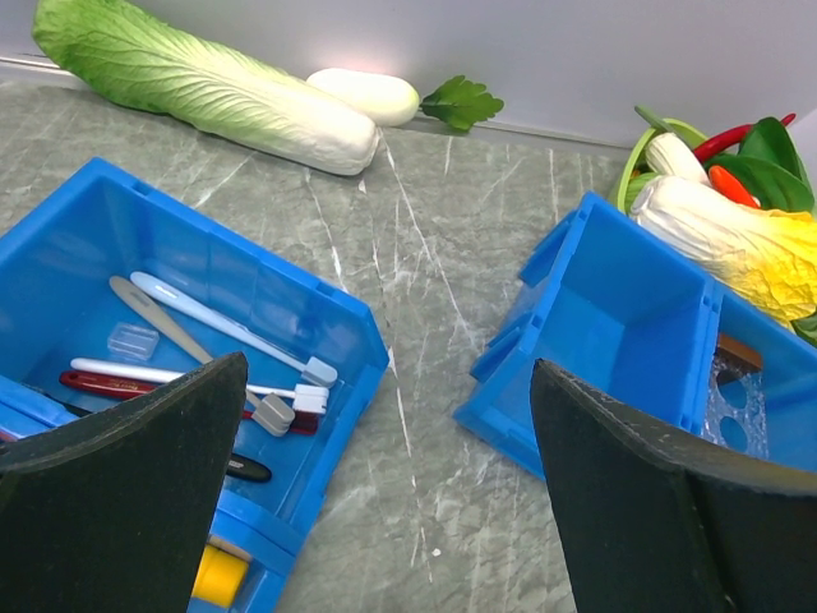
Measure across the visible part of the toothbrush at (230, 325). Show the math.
Actual size ≈ 18.4 cm
Edge pixels: (131, 273), (334, 381)
Apparent size = √((334 − 131)² + (381 − 273)²) = 230 px
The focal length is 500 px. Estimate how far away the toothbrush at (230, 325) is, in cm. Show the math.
Depth = focal length × actual size / apparent size = 500 × 18.4 / 230 = 40.0 cm
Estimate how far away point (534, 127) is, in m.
0.67
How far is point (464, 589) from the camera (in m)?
0.39
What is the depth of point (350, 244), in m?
0.49
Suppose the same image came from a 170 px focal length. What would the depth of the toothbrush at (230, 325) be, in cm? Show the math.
Depth = focal length × actual size / apparent size = 170 × 18.4 / 230 = 13.6 cm
